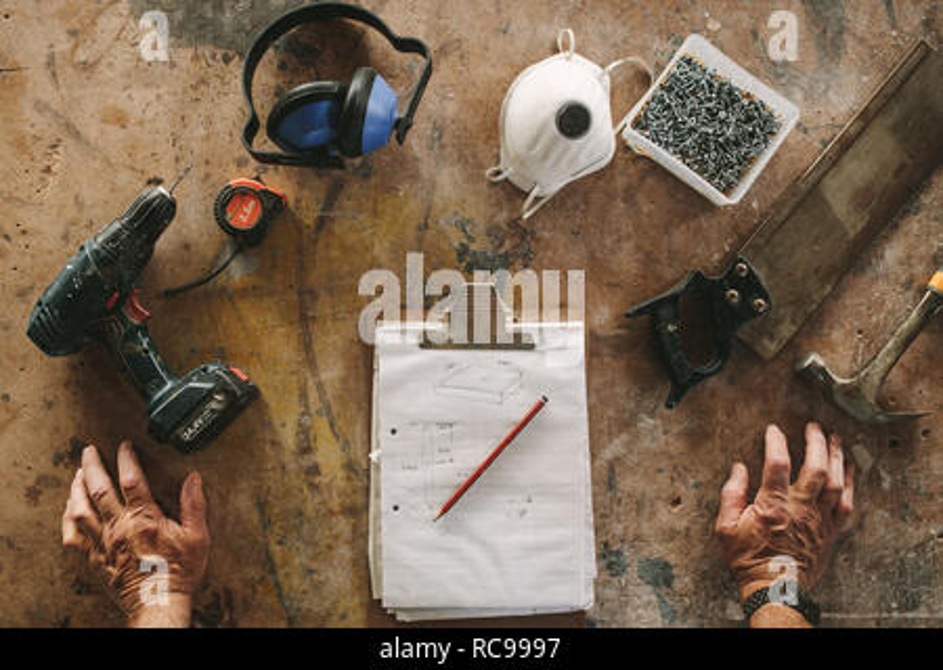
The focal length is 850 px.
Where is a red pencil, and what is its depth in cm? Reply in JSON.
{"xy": [493, 457], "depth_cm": 86.9}
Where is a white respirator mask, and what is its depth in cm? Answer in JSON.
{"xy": [556, 124], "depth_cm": 77.8}
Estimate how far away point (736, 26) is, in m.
0.905
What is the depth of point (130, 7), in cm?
88.7
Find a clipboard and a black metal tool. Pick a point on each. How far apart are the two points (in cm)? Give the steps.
Clipboard: at (449, 438), depth ≈ 88.0 cm
Black metal tool: at (126, 333), depth ≈ 84.6 cm
Offset across the image ≈ 33.7 cm
Depth offset = 88.0 − 84.6 = 3.4 cm
Straight-line distance = √(offset across the image² + depth offset²) = √(33.7² + 3.4²) = 33.9 cm
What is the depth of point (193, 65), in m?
0.887
